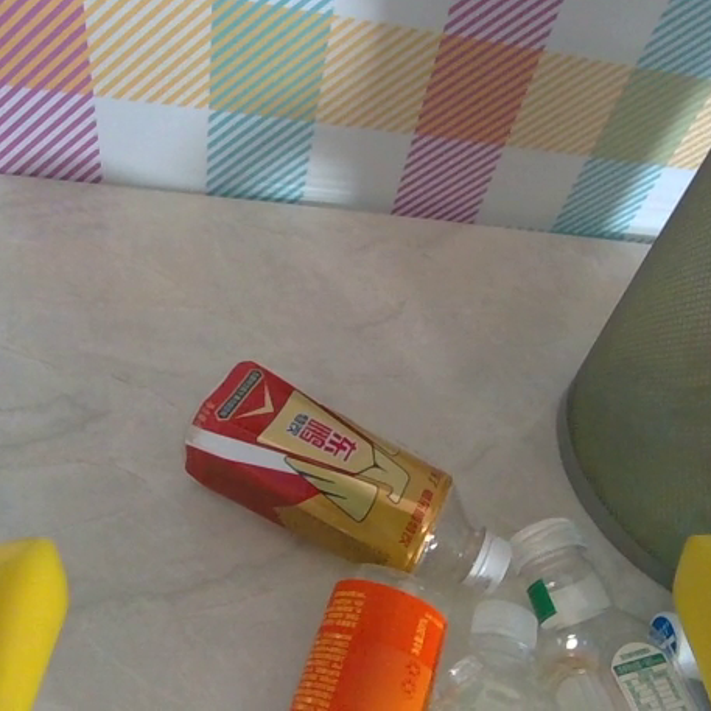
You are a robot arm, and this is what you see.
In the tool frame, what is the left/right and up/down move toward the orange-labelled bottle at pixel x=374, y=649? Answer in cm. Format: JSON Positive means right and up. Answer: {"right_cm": 0.4, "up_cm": -16.1}
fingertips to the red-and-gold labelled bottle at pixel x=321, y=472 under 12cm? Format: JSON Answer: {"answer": false}
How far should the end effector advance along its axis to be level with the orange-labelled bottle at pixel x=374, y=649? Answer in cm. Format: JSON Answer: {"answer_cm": 10.8}
